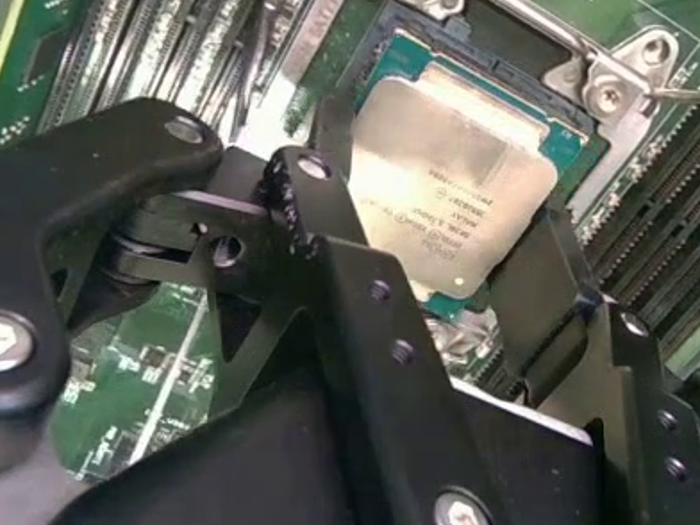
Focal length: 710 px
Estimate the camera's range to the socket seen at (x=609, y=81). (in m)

0.140m

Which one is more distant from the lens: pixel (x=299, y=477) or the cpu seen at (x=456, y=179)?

The cpu seen at (x=456, y=179)

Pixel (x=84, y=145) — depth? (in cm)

9.1cm

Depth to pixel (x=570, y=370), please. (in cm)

11.8cm

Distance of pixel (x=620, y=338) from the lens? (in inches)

4.4in

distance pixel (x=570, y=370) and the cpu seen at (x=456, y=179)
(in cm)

4.5cm

